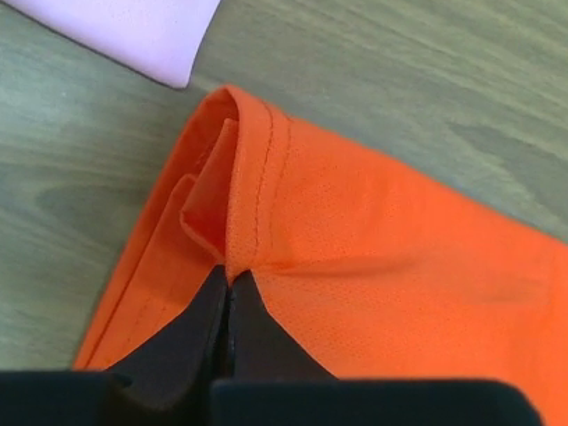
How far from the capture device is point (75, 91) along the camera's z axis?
0.579 feet

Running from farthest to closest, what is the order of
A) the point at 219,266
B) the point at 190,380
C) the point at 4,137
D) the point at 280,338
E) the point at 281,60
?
the point at 281,60
the point at 4,137
the point at 219,266
the point at 280,338
the point at 190,380

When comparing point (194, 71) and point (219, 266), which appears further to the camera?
point (194, 71)

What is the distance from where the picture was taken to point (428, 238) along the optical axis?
20.9 centimetres

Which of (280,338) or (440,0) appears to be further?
(440,0)

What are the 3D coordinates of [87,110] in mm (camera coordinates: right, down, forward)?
(-66, -34, 178)

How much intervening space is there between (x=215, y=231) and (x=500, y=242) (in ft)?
0.41

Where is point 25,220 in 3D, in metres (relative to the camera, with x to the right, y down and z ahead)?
(-0.086, 0.003, 0.176)

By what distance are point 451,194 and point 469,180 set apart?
0.58 inches

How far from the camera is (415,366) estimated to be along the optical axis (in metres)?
0.21

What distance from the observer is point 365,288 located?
19.5 centimetres

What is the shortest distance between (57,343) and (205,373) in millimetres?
127

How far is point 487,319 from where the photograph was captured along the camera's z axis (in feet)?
0.73

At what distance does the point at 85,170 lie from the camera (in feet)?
0.59

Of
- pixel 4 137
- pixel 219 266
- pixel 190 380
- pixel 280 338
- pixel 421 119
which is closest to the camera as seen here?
pixel 190 380

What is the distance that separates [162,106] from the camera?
18.6 cm

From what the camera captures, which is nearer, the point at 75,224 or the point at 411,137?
the point at 75,224

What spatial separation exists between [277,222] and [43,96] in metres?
0.09

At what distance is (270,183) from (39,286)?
0.09 meters

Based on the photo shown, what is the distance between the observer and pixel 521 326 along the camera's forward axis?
23.1cm

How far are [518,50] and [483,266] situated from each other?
90 mm

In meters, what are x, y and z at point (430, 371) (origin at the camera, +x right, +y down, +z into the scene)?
(0.056, 0.060, 0.210)

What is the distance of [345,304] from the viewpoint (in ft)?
0.63
